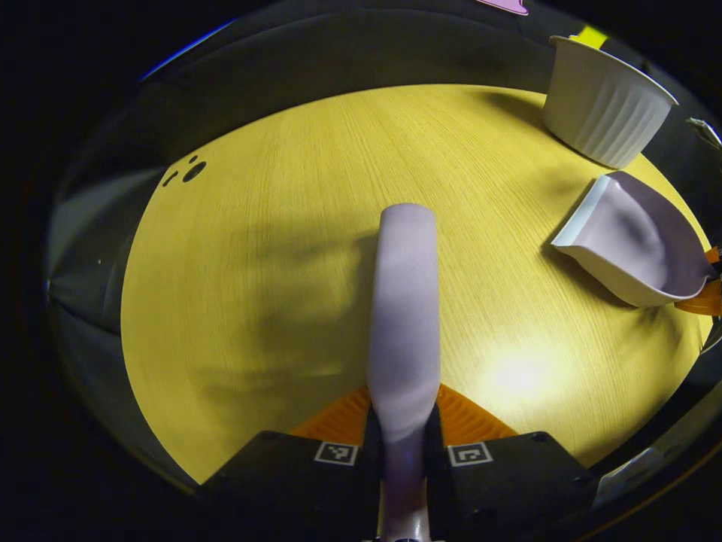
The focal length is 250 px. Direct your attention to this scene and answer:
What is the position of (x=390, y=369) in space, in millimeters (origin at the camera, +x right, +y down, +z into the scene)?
(12, 48, 95)

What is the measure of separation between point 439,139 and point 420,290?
0.25 m

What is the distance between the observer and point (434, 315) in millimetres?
106

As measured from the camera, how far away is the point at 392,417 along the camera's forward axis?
3.45 inches

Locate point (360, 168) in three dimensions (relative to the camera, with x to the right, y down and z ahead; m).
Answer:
(-0.004, -0.130, 0.247)

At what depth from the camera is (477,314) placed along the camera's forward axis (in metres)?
0.17

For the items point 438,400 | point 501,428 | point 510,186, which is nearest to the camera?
point 501,428

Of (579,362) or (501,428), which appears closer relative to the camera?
(501,428)

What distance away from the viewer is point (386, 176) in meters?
0.24

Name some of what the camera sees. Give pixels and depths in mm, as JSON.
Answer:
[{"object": "broom", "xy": [404, 301], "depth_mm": 107}, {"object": "desk", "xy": [258, 263], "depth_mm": 224}]

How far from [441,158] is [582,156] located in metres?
0.27

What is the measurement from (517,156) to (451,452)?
338 millimetres

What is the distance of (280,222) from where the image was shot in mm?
237

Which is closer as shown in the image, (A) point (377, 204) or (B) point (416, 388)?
(B) point (416, 388)

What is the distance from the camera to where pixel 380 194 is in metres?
0.23

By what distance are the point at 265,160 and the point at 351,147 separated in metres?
0.12

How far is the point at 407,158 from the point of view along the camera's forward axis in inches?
9.58

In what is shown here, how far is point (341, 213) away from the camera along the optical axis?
227mm
